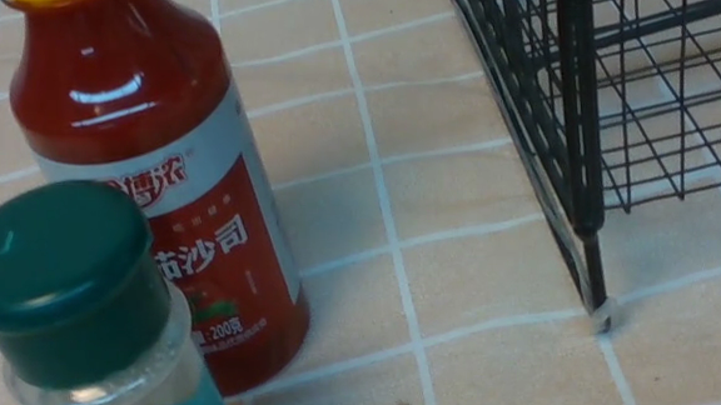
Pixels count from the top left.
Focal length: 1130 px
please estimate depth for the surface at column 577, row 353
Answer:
0.287 m.
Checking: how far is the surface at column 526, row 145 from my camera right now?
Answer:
0.347 m.
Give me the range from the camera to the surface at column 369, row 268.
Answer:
0.323 m.
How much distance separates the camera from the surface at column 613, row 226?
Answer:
0.316 m.
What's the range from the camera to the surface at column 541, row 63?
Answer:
0.276 m.
